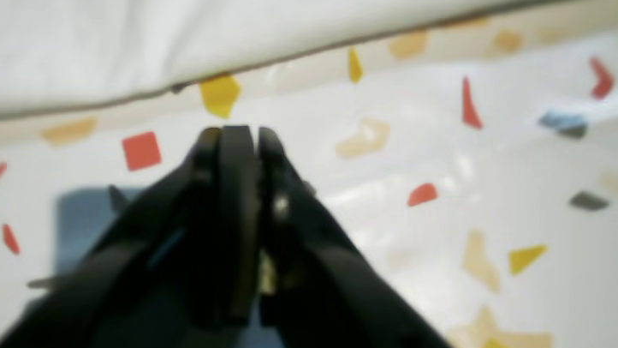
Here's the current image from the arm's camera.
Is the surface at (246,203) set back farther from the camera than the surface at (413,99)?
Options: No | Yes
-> No
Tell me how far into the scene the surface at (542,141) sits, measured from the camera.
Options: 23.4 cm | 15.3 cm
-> 15.3 cm
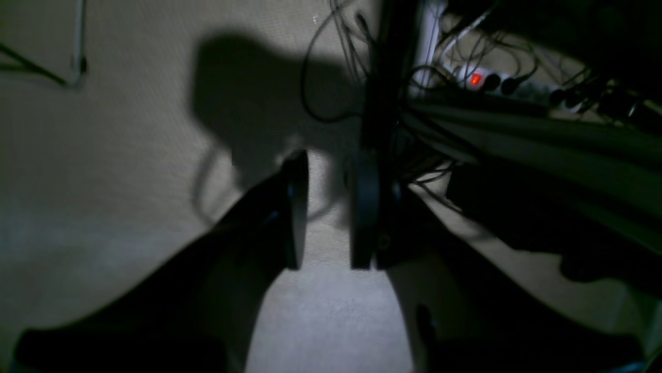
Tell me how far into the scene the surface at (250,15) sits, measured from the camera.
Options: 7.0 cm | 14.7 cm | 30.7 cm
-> 30.7 cm
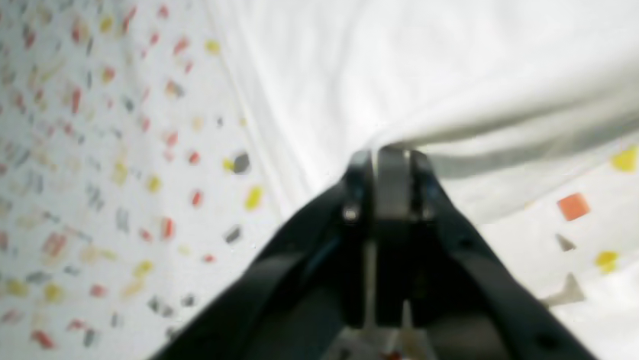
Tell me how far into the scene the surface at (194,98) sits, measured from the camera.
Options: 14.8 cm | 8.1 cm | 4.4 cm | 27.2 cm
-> 27.2 cm
